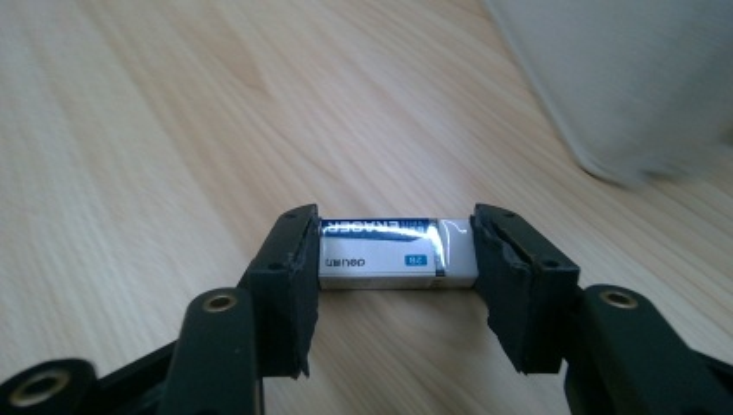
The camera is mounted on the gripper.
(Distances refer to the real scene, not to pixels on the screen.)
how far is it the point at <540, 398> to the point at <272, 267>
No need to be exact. The distance of the point at <540, 398> from the point at <272, 267> is about 8cm.
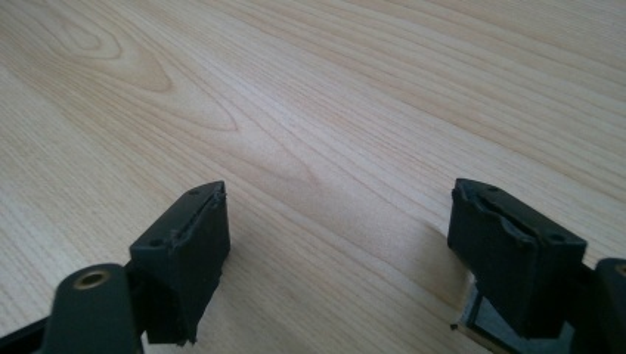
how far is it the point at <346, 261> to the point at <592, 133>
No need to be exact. The distance of the point at <346, 261> from the point at <592, 133> is about 11cm.
